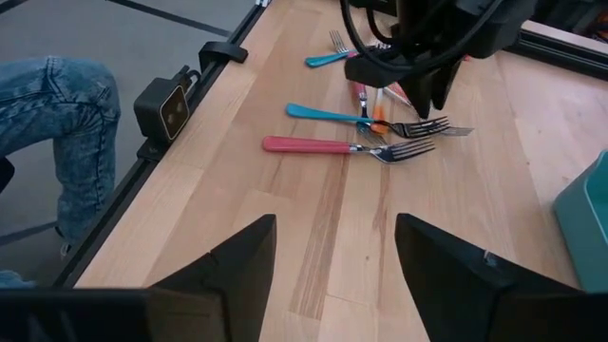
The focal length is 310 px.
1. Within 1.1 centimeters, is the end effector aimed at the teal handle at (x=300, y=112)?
No.
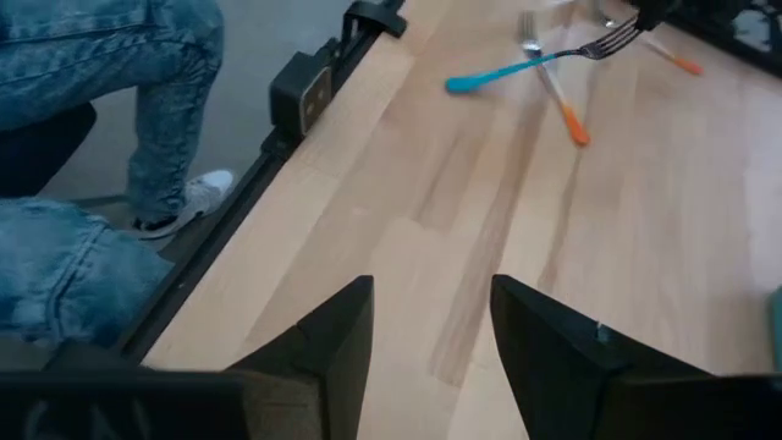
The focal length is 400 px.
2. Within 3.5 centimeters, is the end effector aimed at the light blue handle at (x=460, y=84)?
No.
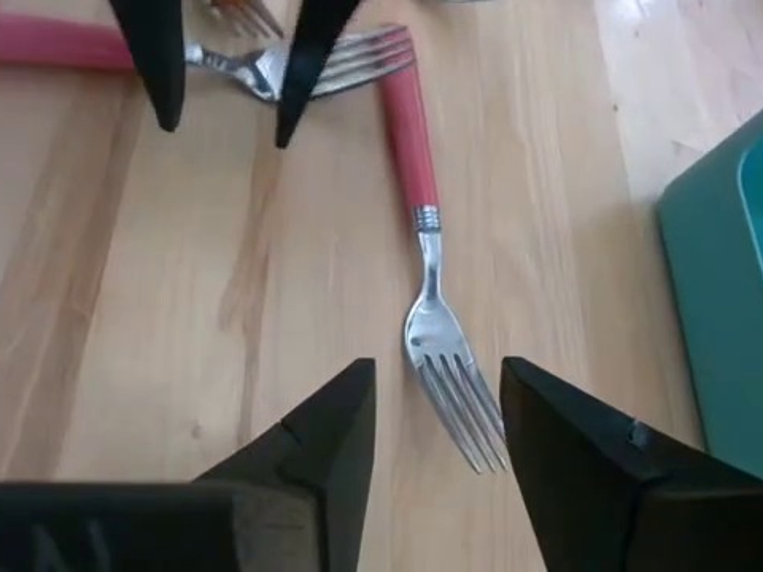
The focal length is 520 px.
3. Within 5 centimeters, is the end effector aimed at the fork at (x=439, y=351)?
Yes.
